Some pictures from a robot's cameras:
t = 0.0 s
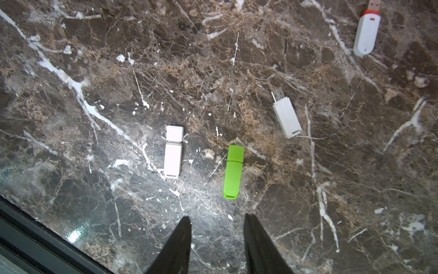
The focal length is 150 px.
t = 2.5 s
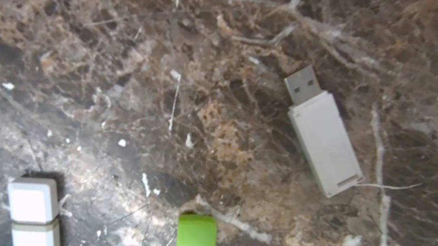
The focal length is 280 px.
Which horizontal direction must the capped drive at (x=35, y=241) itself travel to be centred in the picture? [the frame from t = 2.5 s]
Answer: right
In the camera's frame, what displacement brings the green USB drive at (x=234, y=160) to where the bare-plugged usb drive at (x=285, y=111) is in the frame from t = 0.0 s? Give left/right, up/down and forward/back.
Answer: right: 5.6 centimetres; up: 5.2 centimetres; back: 0.4 centimetres
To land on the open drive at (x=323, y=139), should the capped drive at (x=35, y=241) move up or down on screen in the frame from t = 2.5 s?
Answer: up
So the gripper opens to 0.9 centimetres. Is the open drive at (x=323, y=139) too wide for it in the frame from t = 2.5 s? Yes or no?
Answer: yes
